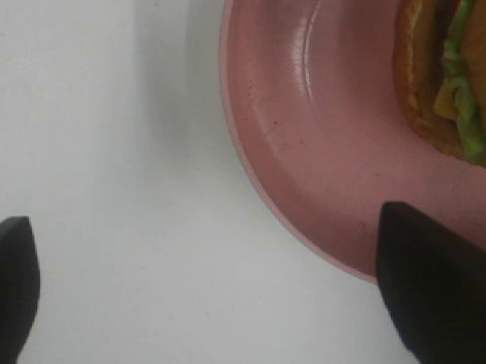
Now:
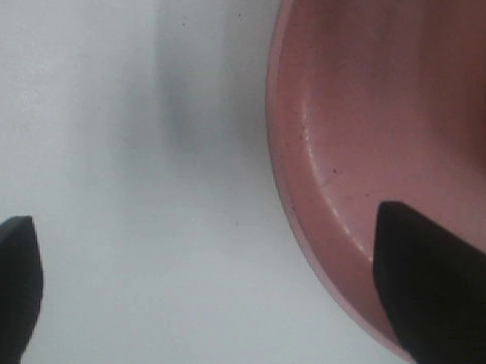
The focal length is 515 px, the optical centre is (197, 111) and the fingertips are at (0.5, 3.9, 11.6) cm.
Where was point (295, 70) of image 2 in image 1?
[241, 41]
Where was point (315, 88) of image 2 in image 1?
[259, 56]
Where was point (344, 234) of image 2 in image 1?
[286, 173]
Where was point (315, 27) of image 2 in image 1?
[257, 5]
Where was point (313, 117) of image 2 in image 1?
[258, 79]
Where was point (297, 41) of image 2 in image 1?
[242, 17]
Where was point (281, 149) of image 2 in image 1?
[232, 103]
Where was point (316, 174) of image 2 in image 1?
[261, 124]
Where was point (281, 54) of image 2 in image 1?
[230, 26]
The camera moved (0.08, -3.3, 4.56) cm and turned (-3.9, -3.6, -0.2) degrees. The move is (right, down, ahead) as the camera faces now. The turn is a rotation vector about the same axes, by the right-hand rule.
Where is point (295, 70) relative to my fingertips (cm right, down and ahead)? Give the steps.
Match in image 1: (241, 41)
Lens distortion: small
With the camera's turn undone = (241, 41) rotated by (3.9, 3.6, 0.2) degrees = (275, 4)
Parallax in y = 4 - 70 = -66 px
Pixels from centre = 4 - 111 = -107 px
Depth = (focal length * move down - pixels from centre * move ahead) / parallax = (515 * (-3.3) - (-107) * 4.56) / (-66) = (-1699.5 - (-487.92)) / (-66) = -1211.58 / (-66) = 18.4 cm
Right of the camera = (x - centre x) * depth / focal length = (295 - 197) * 18.4 / 515 = 3.5 cm
Down from the camera = (y - centre y) * depth / focal length = (70 - 111) * 18.4 / 515 = -1.5 cm
Offset = (right, down, depth) - fingertips = (3.5, -1.5, 18.4) - (0.5, 3.9, 11.6) = (3.0, -5.4, 6.8) cm
Between the fingers? no
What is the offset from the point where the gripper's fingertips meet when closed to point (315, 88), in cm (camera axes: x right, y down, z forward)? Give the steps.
Match in image 1: (259, 56)
Lens distortion: small
With the camera's turn undone = (259, 56) rotated by (3.9, 3.6, 0.2) degrees = (293, 20)
Parallax in y = 20 - 88 = -68 px
Pixels from centre = 20 - 111 = -91 px
Depth = (focal length * move down - pixels from centre * move ahead) / parallax = (515 * (-3.3) - (-91) * 4.56) / (-68) = (-1699.5 - (-414.96)) / (-68) = -1284.54 / (-68) = 18.9 cm
Right of the camera = (x - centre x) * depth / focal length = (315 - 197) * 18.9 / 515 = 4.3 cm
Down from the camera = (y - centre y) * depth / focal length = (88 - 111) * 18.9 / 515 = -0.8 cm
Offset = (right, down, depth) - fingertips = (4.3, -0.8, 18.9) - (0.5, 3.9, 11.6) = (3.8, -4.7, 7.3) cm
Between the fingers? no
